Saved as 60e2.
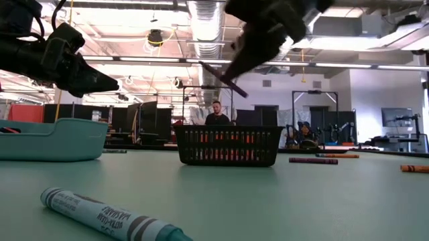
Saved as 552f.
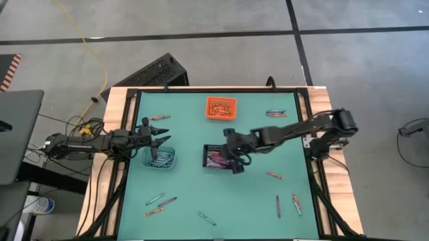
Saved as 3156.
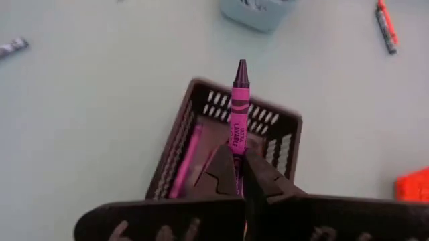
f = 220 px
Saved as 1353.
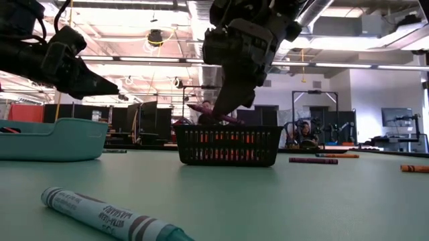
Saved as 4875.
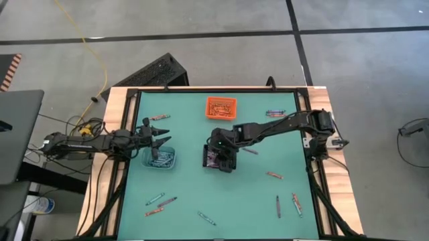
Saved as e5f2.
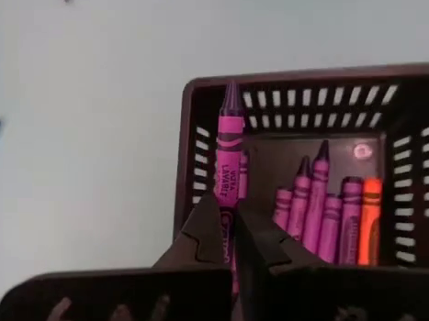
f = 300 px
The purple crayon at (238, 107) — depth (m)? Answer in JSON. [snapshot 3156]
{"estimate_m": 0.095}

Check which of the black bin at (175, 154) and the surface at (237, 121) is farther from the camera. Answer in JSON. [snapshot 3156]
{"estimate": "black bin at (175, 154)"}

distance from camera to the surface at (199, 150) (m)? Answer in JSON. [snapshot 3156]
{"estimate_m": 0.235}

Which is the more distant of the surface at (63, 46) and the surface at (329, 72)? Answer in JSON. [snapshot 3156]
{"estimate": "surface at (329, 72)"}

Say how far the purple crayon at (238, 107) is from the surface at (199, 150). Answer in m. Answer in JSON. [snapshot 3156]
{"estimate_m": 0.147}

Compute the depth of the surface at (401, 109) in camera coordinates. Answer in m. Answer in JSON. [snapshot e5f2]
{"estimate_m": 0.140}

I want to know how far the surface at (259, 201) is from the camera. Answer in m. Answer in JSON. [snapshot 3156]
{"estimate_m": 0.068}

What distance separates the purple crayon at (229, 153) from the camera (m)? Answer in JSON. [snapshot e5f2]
{"estimate_m": 0.097}

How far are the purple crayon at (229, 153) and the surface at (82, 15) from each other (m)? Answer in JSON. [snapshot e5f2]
{"estimate_m": 0.214}

